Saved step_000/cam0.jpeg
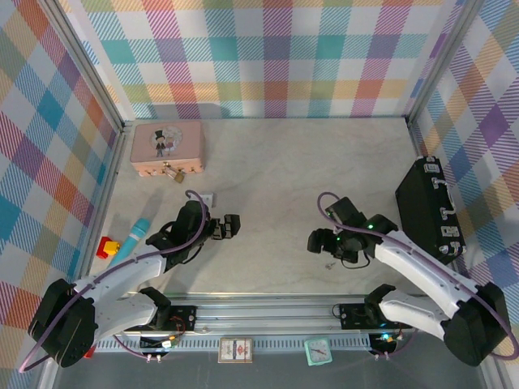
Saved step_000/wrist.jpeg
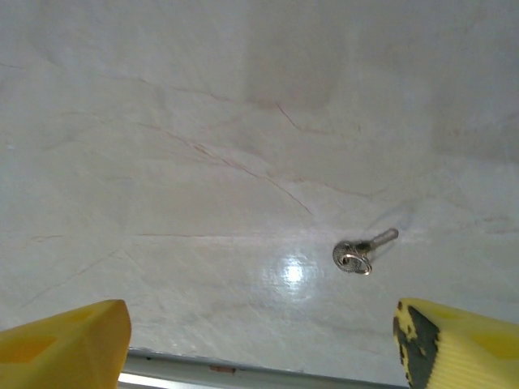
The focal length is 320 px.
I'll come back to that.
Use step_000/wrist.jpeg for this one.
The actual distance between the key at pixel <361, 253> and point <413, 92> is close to 0.078 m.
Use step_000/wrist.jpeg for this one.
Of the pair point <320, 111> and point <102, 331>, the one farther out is point <320, 111>.
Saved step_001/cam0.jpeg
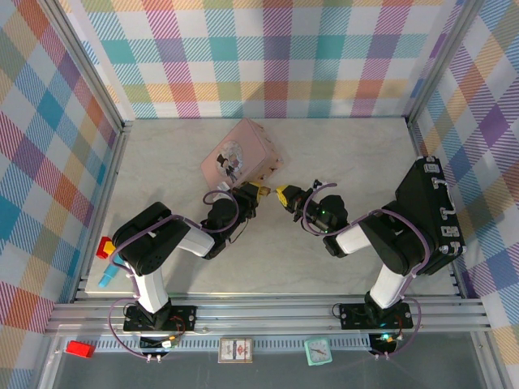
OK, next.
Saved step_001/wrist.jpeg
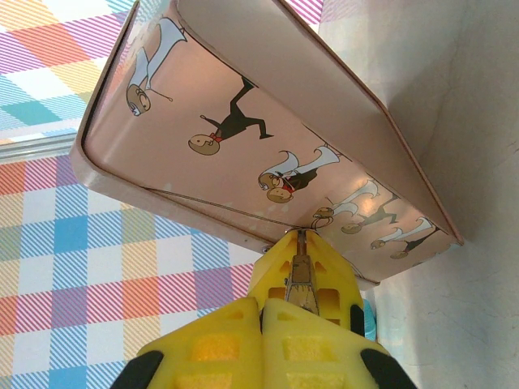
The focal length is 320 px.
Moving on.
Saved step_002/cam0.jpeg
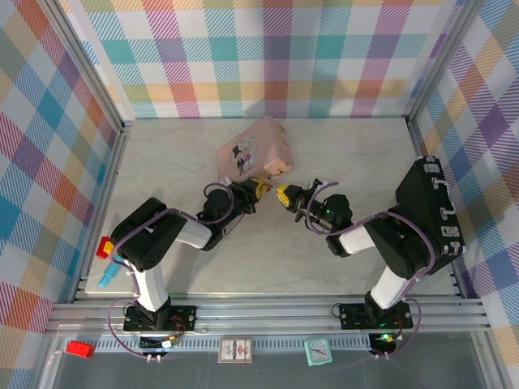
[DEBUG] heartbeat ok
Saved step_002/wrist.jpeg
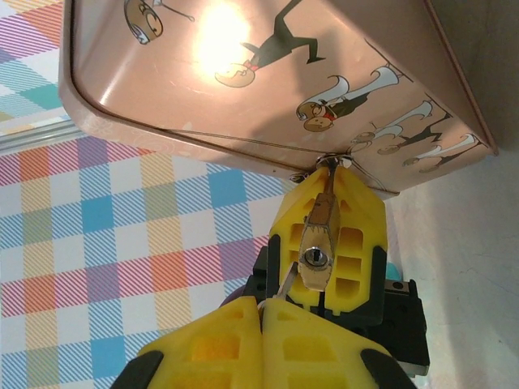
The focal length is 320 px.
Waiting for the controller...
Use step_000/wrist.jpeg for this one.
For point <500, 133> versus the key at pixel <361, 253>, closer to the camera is point <500, 133>.
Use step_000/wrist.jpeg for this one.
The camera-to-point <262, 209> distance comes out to 0.171 m.
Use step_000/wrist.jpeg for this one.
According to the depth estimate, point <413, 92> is 0.133 m from the camera.
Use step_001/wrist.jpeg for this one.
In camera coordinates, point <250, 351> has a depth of 0.064 m.
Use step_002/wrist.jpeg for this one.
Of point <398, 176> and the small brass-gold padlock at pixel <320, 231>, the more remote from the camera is point <398, 176>.
